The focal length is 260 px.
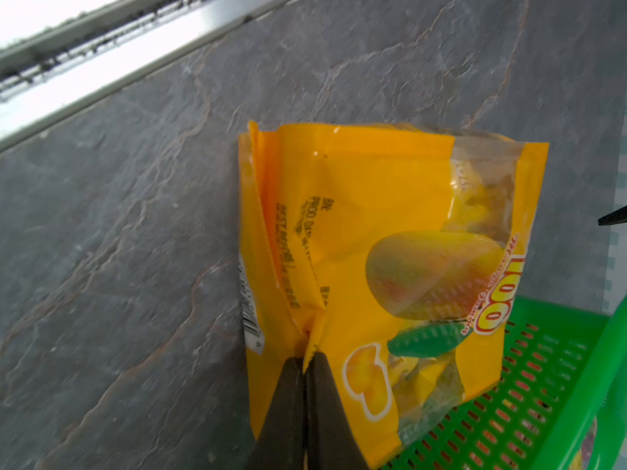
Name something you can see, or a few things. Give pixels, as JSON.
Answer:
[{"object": "yellow-orange shiny plastic candy bag", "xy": [374, 244]}]

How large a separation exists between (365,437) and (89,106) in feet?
0.55

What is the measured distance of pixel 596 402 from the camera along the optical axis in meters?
0.16

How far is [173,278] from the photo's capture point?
0.12 meters

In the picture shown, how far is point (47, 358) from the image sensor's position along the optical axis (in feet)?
0.32

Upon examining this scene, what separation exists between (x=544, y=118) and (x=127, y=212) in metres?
0.34

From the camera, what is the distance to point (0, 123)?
0.260ft

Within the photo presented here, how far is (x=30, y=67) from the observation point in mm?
79

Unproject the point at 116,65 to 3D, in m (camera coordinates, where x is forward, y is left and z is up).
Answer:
(0.090, 0.070, 0.056)

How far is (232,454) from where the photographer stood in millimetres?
155

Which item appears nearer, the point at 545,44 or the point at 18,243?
the point at 18,243

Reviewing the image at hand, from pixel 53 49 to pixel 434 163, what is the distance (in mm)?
149

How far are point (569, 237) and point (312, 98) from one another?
1.373ft

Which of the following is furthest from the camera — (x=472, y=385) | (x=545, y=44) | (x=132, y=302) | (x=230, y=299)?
(x=545, y=44)

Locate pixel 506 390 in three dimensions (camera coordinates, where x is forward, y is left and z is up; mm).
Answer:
(181, -128, -96)

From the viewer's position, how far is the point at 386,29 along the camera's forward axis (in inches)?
5.59

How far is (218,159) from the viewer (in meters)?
0.11

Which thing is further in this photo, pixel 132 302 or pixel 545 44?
pixel 545 44
